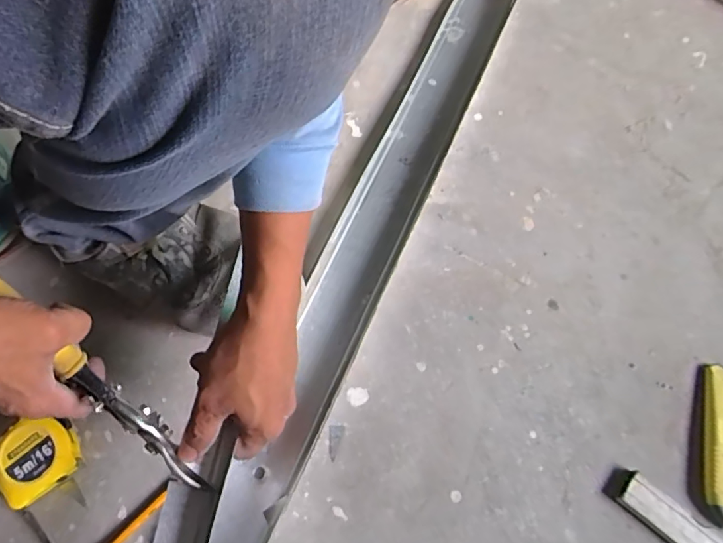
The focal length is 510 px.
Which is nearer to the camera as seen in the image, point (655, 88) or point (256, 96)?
point (256, 96)

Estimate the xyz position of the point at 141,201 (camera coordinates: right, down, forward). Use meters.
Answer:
(-0.109, -0.034, 0.239)

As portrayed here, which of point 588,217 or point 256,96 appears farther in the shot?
point 588,217

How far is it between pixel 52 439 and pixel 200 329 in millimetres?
163

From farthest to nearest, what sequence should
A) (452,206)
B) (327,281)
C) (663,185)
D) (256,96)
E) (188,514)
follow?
(663,185) → (452,206) → (327,281) → (188,514) → (256,96)

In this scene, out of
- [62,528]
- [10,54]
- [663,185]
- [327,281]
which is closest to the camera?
[10,54]

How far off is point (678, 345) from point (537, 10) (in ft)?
1.672

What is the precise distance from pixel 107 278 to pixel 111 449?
0.543ft

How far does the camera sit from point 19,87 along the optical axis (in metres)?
0.133

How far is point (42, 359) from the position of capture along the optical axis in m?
0.315

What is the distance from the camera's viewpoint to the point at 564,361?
56.7 cm

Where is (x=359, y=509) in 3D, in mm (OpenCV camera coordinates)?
(-5, 223, 475)

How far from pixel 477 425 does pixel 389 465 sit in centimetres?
9.8

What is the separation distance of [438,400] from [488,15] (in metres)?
0.572

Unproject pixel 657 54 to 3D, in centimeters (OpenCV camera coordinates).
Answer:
(40.5, -30.2, 77.4)

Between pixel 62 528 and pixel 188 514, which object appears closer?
pixel 188 514

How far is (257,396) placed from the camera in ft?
1.167

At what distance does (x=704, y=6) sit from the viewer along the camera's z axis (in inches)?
32.75

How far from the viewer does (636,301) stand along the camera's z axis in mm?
615

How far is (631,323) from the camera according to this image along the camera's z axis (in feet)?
1.964

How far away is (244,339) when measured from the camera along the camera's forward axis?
13.63 inches

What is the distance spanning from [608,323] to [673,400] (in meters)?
0.095

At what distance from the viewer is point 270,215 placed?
0.338 m
